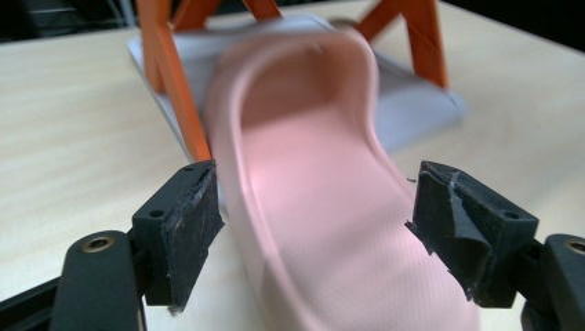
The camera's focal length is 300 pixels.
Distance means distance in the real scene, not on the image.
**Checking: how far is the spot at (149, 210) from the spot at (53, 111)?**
approx. 243 mm

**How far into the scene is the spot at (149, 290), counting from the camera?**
approx. 68 mm

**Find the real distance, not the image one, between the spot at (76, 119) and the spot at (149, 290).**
approx. 228 mm

